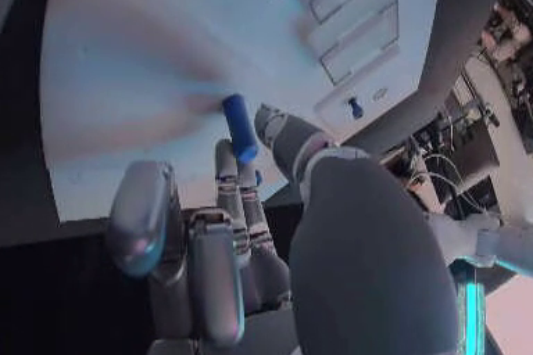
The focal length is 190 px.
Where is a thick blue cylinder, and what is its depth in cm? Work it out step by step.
Location: (244, 147)
Endpoints: (232, 95), (248, 160)
Size in pixels = sqrt((248 - 232)**2 + (160 - 95)**2) = 67 px
Real size ~ 4.3 cm
Distance from the camera = focal length * real size / size in pixels = 190 * 4.3 / 67 = 12.2 cm
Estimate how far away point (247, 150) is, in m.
0.115
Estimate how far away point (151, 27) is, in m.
0.062
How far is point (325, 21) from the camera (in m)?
0.099
